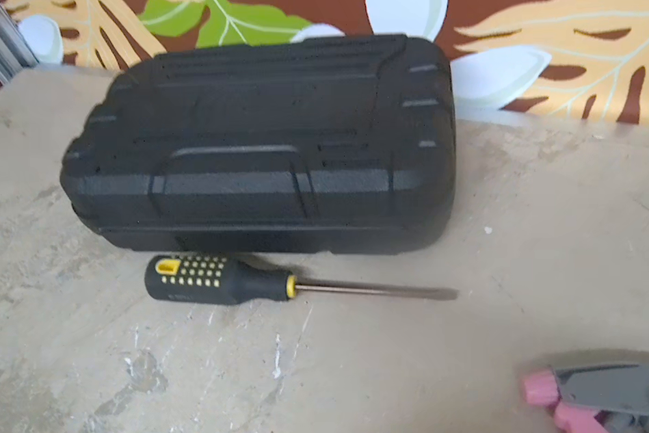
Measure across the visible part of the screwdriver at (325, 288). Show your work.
Actual size: about 18.8 cm
Edges: (145, 274), (452, 298)
Apparent size = sqrt((452 - 145)^2 + (298 - 274)^2) = 308 px
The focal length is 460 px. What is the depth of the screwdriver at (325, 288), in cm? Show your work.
Depth = focal length * actual size / apparent size = 460 * 18.8 / 308 = 28.1 cm
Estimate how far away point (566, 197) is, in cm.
30.2
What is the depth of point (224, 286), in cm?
27.6
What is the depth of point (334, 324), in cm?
27.6
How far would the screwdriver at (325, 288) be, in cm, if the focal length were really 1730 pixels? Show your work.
Depth = focal length * actual size / apparent size = 1730 * 18.8 / 308 = 105.6 cm
